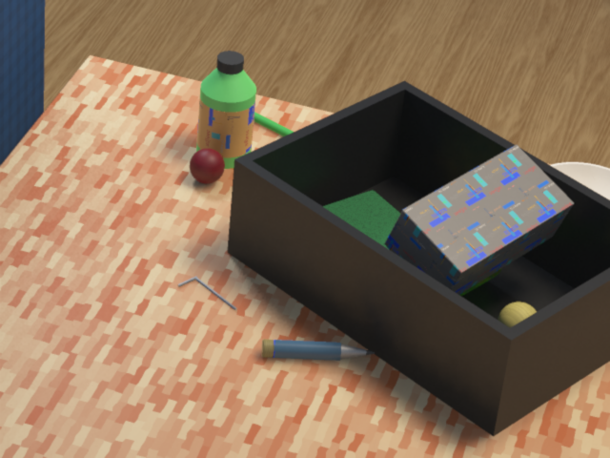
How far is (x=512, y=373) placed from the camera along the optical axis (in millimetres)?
1899

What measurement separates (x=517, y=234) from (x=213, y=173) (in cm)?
38.5

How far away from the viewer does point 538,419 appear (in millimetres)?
1962

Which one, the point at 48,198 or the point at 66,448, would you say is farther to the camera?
the point at 48,198

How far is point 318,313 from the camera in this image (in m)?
2.064

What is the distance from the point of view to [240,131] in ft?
7.373

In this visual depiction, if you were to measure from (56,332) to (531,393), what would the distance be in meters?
0.477

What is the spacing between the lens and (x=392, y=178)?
7.475ft

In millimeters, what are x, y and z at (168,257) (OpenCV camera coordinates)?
(-146, 30, 2126)

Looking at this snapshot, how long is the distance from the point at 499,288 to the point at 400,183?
8.28 inches

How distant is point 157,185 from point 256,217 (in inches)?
7.63

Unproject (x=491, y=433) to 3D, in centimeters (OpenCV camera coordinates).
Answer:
(18.1, 19.8, 193.5)

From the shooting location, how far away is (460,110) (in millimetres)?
3941

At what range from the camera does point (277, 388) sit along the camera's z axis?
1.965 meters

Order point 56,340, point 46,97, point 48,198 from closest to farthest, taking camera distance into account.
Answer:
point 56,340 < point 48,198 < point 46,97

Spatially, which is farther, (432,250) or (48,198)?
(48,198)

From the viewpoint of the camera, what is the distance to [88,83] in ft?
7.856
